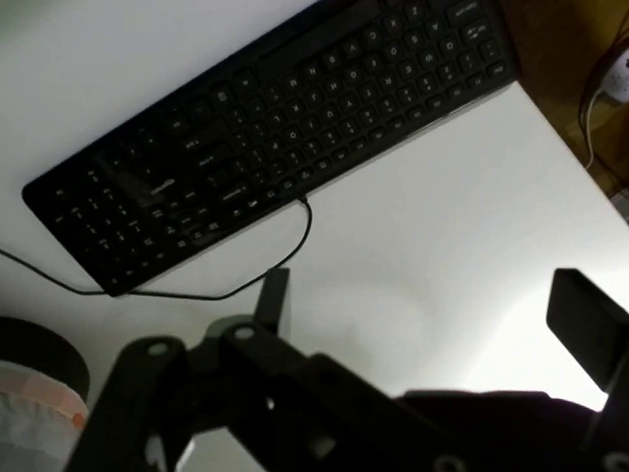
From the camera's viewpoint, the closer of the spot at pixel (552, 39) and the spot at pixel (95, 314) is the spot at pixel (95, 314).
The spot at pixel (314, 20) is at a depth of 38.6 centimeters.
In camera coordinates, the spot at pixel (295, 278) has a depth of 52.7 centimeters.
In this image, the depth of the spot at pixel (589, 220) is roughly 50.0 centimeters.
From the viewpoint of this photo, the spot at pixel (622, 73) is 107.8 centimeters away.
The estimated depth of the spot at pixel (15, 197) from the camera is 46.9 centimeters.
